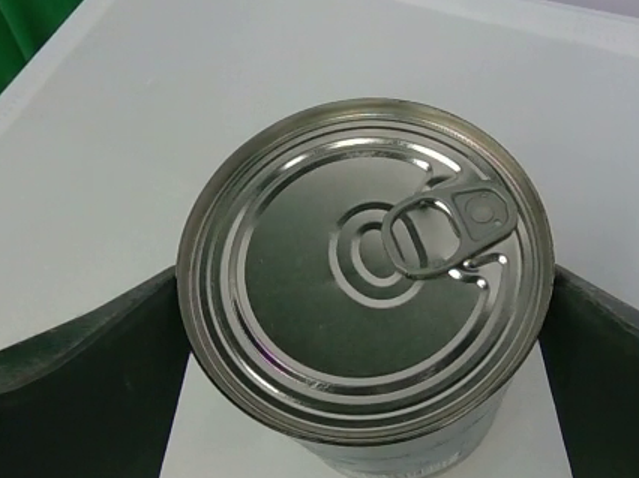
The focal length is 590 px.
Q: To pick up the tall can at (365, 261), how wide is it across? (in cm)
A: Somewhere near 7.8cm.
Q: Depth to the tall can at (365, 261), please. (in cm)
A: 12.6cm, roughly.
